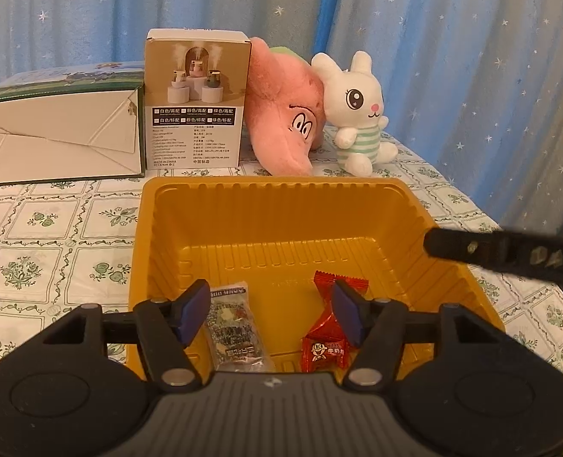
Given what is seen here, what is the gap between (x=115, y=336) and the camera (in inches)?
3.35

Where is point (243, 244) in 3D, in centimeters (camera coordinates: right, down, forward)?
(-3.8, 1.7, 32.3)

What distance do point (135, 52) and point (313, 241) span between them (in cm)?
61.5

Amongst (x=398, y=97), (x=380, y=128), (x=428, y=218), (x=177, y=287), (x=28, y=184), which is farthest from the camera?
(x=398, y=97)

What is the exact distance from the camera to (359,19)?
52.6 centimetres

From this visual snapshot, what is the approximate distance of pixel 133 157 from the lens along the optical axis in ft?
1.224

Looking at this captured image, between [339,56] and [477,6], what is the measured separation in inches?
16.57

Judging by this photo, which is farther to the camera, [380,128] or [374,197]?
[380,128]

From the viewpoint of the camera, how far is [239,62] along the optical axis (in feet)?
1.186

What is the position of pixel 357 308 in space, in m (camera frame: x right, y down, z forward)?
(0.026, 0.028, 0.106)

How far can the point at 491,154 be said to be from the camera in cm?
74.3

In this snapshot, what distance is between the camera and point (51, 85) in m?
0.305

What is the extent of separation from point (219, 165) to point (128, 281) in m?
0.233

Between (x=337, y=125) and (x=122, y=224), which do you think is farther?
(x=337, y=125)

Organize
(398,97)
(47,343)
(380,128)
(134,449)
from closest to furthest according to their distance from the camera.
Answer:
1. (134,449)
2. (47,343)
3. (380,128)
4. (398,97)

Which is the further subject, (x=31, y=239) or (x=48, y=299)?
(x=31, y=239)

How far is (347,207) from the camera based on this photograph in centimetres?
33.4

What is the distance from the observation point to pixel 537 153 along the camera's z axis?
807 millimetres

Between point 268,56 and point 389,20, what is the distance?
1.123 feet

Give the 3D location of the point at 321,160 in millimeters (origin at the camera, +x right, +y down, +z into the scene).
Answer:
(66, -112, 513)

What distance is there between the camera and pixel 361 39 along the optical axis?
55.4 centimetres

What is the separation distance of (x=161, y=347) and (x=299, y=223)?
0.263 metres

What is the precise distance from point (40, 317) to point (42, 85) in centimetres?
30.2
